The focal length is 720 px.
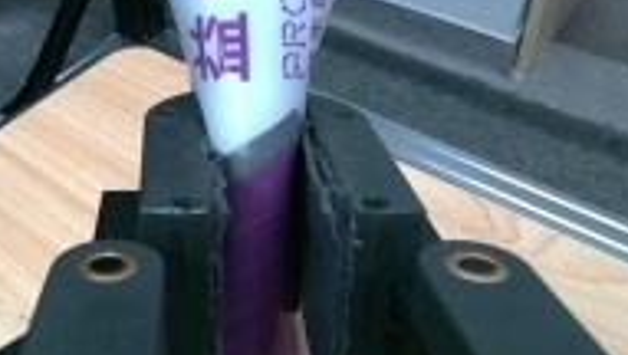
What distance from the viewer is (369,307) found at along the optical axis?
8.0 centimetres

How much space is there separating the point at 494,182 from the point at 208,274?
15.69 inches

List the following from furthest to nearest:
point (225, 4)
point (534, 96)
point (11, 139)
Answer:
1. point (534, 96)
2. point (11, 139)
3. point (225, 4)

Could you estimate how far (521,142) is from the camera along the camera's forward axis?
134.0 cm

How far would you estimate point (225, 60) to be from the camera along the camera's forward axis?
3.31 inches

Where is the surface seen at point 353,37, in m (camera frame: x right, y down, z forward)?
(0.080, -0.301, 1.552)

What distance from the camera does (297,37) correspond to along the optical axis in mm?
85

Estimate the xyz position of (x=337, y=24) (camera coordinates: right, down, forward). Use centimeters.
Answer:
(4.7, -33.7, 158.1)

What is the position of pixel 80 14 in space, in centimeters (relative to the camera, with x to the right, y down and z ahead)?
(-46.8, -32.7, 136.6)

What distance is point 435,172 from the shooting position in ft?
1.571

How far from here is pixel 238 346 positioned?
9.6 cm

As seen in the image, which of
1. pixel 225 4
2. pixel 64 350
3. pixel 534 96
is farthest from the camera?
pixel 534 96

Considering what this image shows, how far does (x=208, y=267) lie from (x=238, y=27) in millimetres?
28

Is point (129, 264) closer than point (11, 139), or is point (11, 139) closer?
point (129, 264)

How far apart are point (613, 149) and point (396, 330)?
53.05 inches

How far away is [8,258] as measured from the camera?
0.371 metres

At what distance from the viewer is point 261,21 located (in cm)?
8.3

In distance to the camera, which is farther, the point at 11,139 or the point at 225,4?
the point at 11,139

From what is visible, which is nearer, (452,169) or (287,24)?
(287,24)

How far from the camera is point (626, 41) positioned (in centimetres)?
154.9

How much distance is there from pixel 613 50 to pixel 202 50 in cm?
157.8

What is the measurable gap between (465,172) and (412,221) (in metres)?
0.395
